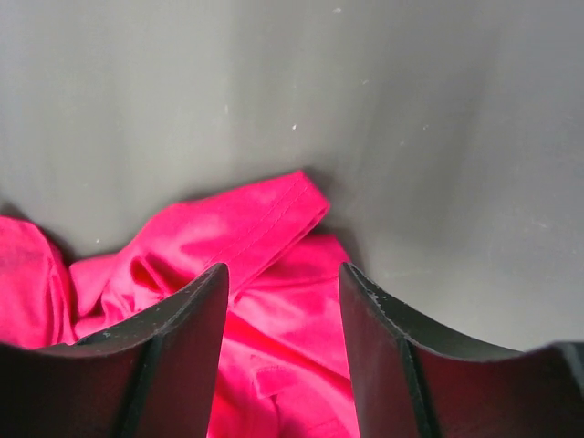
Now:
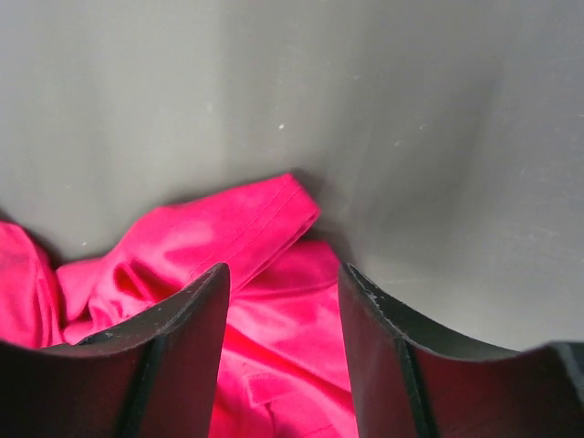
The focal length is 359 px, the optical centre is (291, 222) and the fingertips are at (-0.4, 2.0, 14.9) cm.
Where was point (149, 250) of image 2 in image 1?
[164, 244]
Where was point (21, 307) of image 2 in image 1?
[33, 302]
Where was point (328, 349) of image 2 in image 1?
[334, 340]
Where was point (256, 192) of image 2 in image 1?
[269, 188]
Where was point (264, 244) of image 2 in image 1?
[276, 236]
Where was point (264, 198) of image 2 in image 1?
[276, 194]
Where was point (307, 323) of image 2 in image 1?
[315, 314]
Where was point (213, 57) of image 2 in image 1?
[229, 63]
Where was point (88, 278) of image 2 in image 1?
[101, 274]
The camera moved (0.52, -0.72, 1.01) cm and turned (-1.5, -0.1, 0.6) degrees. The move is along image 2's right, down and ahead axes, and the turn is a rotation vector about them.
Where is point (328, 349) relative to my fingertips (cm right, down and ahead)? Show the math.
Match in image 1: (334, 340)
Lens distortion: small
Without the rotation = (334, 340) rotated by (1.5, 0.1, -0.6) degrees = (335, 329)
Parallax in y = 329 - 349 = -20 px
Pixels from centre = 329 - 222 = 107 px
Depth = (focal length * move down - pixels from centre * move ahead) / parallax = (359 * (-0.72) - 107 * 1.01) / (-20) = (-258.48 - 108.07) / (-20) = -366.55 / (-20) = 18.3 cm
Right of the camera = (x - centre x) * depth / focal length = (328 - 291) * 18.3 / 359 = 1.9 cm
Down from the camera = (y - centre y) * depth / focal length = (349 - 222) * 18.3 / 359 = 6.5 cm
From the fingertips = (right, down, depth) - fingertips = (1.9, 6.5, 18.3) - (-0.4, 2.0, 14.9) = (2.3, 4.5, 3.4) cm
Would closing now pinch that exact spot? no
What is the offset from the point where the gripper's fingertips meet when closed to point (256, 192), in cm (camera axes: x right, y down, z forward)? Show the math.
Match in image 1: (269, 188)
Lens distortion: small
Without the rotation = (269, 188) rotated by (1.5, 0.1, -0.6) degrees = (269, 179)
Parallax in x = 269 - 256 = 13 px
Pixels from centre = 269 - 291 = -22 px
Depth = (focal length * move right - pixels from centre * move ahead) / parallax = (359 * 0.52 - (-22) * 1.01) / 13 = (186.68 - (-22.22)) / 13 = 208.9 / 13 = 16.1 cm
Right of the camera = (x - centre x) * depth / focal length = (256 - 291) * 16.1 / 359 = -1.6 cm
Down from the camera = (y - centre y) * depth / focal length = (192 - 222) * 16.1 / 359 = -1.3 cm
From the fingertips = (right, down, depth) - fingertips = (-1.6, -1.3, 16.1) - (-0.4, 2.0, 14.9) = (-1.2, -3.3, 1.2) cm
Would closing now pinch that exact spot? no
